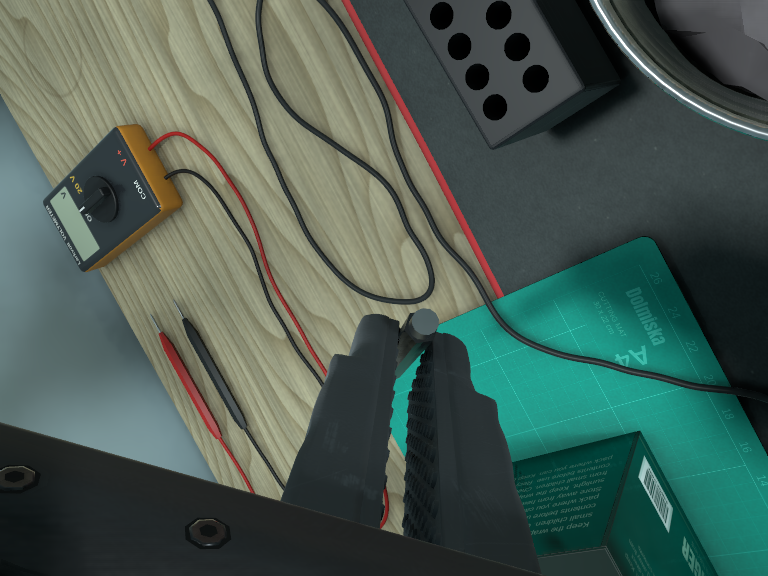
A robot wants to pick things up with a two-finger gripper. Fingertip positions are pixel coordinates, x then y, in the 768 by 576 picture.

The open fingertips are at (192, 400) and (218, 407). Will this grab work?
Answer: No

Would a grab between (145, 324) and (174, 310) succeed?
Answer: No

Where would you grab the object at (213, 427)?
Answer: [[177, 389], [208, 373]]

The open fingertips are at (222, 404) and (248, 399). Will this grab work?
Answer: Yes

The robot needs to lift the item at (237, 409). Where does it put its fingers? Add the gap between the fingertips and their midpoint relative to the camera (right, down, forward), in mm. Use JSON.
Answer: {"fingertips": [[202, 380], [239, 372]], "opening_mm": 46, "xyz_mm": [-134, 73, 507]}

